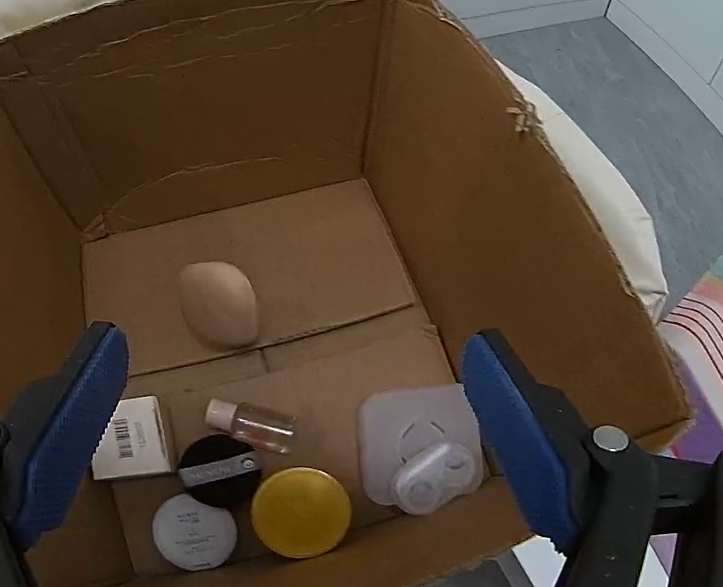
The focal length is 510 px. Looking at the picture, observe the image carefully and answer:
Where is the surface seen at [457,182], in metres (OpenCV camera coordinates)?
(0.057, -0.064, 0.294)

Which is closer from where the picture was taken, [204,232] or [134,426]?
[134,426]

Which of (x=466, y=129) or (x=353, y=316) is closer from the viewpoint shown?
(x=466, y=129)

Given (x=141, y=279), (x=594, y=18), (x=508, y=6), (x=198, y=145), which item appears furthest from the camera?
(x=594, y=18)

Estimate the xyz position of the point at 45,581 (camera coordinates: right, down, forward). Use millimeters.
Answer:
(-139, 148, 181)

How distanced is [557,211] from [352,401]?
0.21 metres

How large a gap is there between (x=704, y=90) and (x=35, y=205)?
60.12 inches

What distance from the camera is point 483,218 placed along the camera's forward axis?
27.8 cm

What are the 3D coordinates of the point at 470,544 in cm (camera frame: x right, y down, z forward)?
(4.0, 9.0, 16.3)

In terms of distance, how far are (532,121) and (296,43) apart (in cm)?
17.1

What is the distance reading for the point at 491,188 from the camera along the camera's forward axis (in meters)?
0.26

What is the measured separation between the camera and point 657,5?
43.92 inches

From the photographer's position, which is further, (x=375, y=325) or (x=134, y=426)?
(x=375, y=325)

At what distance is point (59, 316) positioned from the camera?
30.5cm

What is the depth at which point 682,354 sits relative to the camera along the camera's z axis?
35.4 centimetres

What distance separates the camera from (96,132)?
1.003 ft

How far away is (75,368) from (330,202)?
362 mm

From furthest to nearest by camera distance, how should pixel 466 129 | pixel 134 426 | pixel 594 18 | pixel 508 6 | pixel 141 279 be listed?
pixel 594 18 → pixel 508 6 → pixel 141 279 → pixel 134 426 → pixel 466 129

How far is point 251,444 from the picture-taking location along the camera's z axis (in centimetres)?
33.6

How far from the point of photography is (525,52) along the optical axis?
119.5 cm

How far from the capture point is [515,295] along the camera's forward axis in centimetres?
26.8

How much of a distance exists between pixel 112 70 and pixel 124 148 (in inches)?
2.94

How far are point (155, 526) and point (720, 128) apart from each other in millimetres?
1523
